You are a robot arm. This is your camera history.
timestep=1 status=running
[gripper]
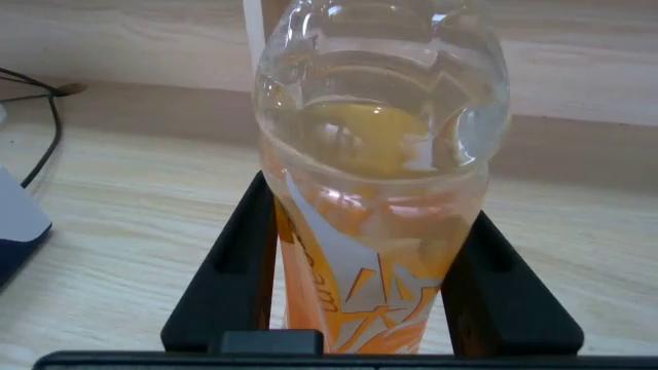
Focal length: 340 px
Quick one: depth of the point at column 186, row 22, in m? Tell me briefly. Looks like 0.383 m.
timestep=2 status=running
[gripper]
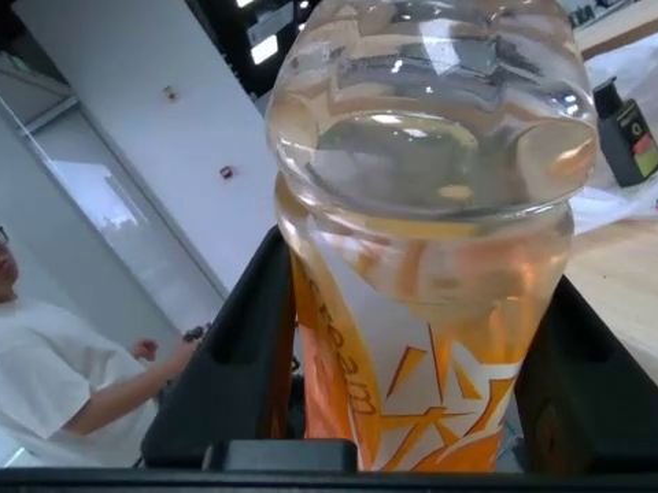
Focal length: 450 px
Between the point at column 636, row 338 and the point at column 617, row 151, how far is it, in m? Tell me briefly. approx 0.304 m
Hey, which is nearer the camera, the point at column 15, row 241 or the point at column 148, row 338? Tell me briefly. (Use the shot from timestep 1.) The point at column 148, row 338 is closer.
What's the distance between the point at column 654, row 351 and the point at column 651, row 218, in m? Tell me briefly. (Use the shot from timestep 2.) roughly 0.185 m
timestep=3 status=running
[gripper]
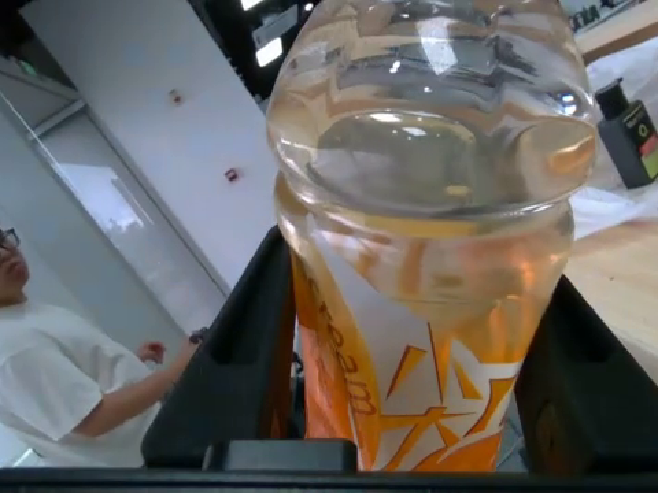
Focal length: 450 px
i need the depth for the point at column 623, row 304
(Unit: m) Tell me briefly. Roughly 0.364 m from the viewpoint.
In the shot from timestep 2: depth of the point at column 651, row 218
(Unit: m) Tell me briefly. Looks like 0.426 m.
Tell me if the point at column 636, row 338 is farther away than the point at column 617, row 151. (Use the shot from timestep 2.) no
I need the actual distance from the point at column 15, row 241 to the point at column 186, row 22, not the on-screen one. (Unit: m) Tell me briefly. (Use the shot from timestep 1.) Roughly 0.273 m.
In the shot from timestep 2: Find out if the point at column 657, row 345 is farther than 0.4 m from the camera no
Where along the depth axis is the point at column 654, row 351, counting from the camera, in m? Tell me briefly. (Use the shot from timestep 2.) It's 0.302 m away.
